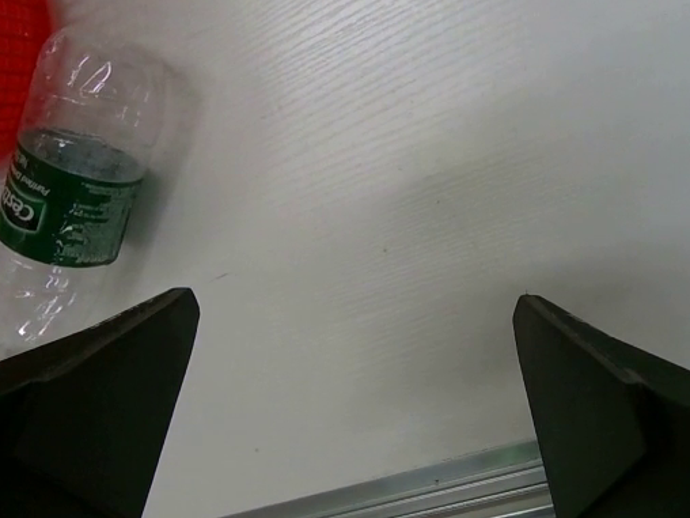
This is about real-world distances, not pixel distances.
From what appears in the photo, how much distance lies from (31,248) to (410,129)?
0.692 ft

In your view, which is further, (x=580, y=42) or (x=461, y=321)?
(x=461, y=321)

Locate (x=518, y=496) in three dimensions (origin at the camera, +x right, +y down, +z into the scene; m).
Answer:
(0.106, 0.145, 0.321)

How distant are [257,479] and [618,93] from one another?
320 millimetres

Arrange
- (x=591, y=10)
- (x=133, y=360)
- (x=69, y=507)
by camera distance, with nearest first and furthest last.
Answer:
(x=69, y=507), (x=133, y=360), (x=591, y=10)

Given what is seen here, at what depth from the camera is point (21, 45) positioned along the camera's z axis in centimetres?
30.6

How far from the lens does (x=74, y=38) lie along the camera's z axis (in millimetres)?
282

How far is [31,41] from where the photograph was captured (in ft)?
1.023

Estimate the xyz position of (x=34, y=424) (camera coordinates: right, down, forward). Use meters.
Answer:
(-0.048, 0.026, 0.085)

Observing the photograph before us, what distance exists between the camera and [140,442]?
12.1 cm

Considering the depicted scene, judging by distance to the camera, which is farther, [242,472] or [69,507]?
[242,472]

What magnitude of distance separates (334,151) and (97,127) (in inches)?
5.00

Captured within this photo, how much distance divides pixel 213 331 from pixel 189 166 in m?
0.103

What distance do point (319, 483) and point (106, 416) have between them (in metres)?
0.272

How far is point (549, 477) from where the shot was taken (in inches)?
4.77

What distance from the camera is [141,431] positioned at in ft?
0.399

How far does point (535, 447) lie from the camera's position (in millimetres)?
308

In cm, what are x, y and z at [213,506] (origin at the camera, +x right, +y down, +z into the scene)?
(-9.1, 17.2, 37.8)

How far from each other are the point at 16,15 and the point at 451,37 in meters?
0.240

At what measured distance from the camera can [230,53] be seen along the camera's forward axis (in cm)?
29.8

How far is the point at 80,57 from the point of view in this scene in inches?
11.08

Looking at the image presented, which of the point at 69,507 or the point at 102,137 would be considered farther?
the point at 102,137

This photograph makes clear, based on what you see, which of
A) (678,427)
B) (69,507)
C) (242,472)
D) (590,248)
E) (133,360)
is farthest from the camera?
(242,472)
